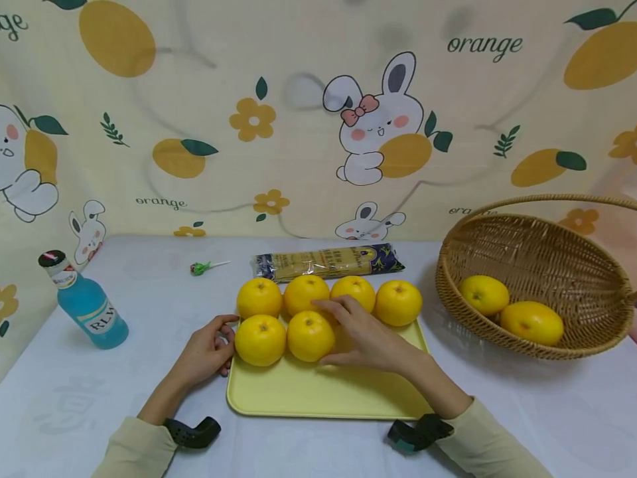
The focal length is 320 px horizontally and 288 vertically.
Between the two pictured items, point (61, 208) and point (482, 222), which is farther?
point (482, 222)

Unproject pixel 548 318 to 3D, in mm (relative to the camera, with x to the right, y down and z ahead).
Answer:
(330, 128, 492)

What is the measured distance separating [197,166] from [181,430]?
1.395 feet

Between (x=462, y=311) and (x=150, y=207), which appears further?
(x=150, y=207)

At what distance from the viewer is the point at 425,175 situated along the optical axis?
0.580m

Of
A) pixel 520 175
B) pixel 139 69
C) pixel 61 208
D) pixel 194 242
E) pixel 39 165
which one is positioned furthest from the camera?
pixel 194 242

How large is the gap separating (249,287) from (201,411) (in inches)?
7.89

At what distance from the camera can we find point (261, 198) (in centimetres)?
60.5

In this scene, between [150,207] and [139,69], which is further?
[150,207]

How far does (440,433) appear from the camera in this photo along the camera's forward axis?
389mm

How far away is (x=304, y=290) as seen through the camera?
0.507 meters

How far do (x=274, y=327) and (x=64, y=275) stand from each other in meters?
0.282

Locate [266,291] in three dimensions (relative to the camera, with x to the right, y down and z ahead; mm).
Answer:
(-82, 93, 498)

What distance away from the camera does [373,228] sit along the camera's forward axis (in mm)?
700

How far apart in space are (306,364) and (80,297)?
1.121ft

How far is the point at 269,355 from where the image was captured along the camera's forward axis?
445mm

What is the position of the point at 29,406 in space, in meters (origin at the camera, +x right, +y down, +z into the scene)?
(-0.405, 0.262, 0.409)

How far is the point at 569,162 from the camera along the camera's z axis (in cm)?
57.9

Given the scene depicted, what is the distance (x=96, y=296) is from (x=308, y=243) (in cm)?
40.3

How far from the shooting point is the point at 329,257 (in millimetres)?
637

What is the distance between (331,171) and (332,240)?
19.5 centimetres

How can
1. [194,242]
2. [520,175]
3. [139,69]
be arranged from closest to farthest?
[139,69] → [520,175] → [194,242]

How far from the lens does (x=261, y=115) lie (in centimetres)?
46.9
